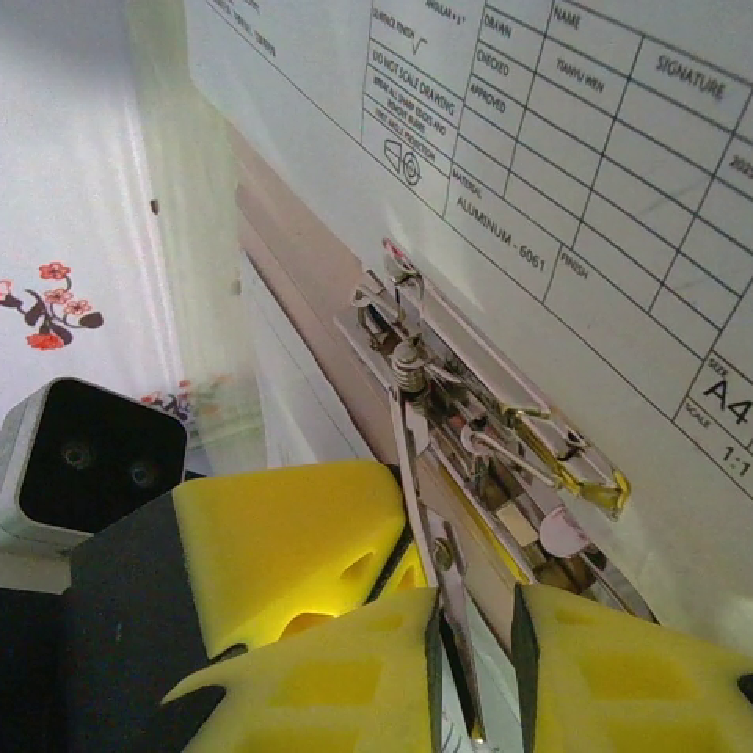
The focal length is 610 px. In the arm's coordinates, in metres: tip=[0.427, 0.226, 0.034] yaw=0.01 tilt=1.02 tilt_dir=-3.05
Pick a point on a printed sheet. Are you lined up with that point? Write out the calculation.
Printed sheet: pixel (670, 173)
Going straight down, the gripper lands at: (597, 555)
Error right in the picture ≈ 0.010 m
Error up in the picture ≈ 0.065 m
Picture right, in the arm's axes = (cos(yaw), sin(yaw)) = (cos(0.01), sin(0.01)) = (1.000, 0.010)
Picture up, in the arm's axes = (-sin(yaw), cos(yaw)) = (-0.010, 1.000)
Move = error right * picture right + error up * picture up = 0.010 * (1.000, 0.010) + 0.065 * (-0.010, 1.000) = (0.009, 0.065) m
Target = tip + move = (0.427, 0.226) + (0.009, 0.065) = (0.436, 0.291) m
Distance to move = sqrt(0.009^2 + 0.065^2) = 0.066 m
Lined up (within 0.02 m)? 0.066 >= 0.02, so no
